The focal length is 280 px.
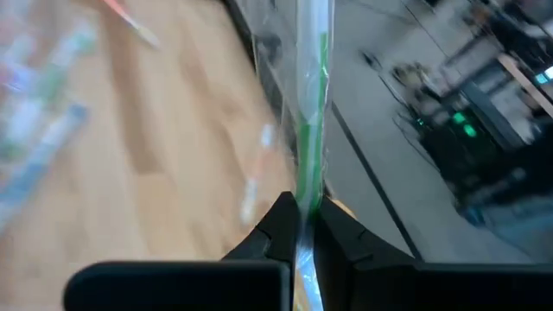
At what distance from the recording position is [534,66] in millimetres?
2380

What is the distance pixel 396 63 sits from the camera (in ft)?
11.176

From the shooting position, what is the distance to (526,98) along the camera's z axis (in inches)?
90.62

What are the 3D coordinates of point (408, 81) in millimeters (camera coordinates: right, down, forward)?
(1530, -865, 3250)

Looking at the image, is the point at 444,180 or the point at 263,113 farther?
the point at 444,180

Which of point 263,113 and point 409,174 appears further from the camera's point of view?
point 409,174

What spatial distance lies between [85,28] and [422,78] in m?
3.652

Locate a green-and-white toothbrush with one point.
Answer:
(308,112)

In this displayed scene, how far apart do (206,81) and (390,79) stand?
304.2cm

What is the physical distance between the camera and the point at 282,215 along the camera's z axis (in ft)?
0.270

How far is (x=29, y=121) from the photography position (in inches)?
10.70

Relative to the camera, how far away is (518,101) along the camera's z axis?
7.681 ft

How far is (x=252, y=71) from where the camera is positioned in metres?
0.493

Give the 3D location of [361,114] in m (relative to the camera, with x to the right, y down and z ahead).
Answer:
(0.718, -0.352, 2.373)

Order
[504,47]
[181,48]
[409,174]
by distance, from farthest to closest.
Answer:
[504,47] → [409,174] → [181,48]

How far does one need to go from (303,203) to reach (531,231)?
270.4 cm

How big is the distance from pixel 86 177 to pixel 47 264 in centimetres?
8.2

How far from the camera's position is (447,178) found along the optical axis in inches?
95.07
